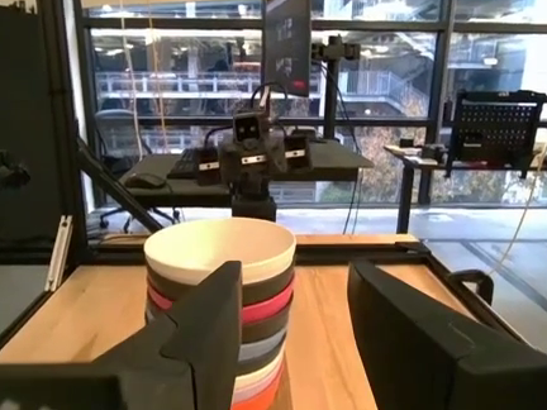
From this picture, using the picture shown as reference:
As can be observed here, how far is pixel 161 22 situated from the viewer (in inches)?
137.84

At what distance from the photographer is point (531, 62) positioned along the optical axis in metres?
3.990

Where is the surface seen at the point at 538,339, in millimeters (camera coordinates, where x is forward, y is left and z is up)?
(2137, -1360, -694)

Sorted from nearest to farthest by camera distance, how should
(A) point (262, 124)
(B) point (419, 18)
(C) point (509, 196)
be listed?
(A) point (262, 124) < (B) point (419, 18) < (C) point (509, 196)

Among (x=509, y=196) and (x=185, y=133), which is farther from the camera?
(x=509, y=196)

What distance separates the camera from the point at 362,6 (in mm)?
3732

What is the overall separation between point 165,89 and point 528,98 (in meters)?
2.766

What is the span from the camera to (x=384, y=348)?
83 mm

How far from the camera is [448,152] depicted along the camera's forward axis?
8.053ft

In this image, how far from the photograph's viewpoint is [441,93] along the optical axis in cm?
391.7

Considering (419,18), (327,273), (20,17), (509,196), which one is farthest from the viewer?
(509,196)

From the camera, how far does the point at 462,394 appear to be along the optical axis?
0.187ft

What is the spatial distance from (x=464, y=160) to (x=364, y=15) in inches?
78.14

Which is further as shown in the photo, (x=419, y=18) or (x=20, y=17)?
(x=419, y=18)

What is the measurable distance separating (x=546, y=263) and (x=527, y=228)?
0.859 m

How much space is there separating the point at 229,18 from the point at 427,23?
180.3 cm

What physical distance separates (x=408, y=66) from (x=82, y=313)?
153.05 inches

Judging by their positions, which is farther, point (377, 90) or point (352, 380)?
point (377, 90)

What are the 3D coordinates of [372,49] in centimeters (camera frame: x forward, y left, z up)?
(384.3, -91.5, 143.5)

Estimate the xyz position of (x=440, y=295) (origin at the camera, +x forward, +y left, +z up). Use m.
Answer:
(0.762, -0.304, -0.166)

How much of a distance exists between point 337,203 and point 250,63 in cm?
149.7

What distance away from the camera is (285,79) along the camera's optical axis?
1320 millimetres

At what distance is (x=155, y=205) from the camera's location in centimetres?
121.2
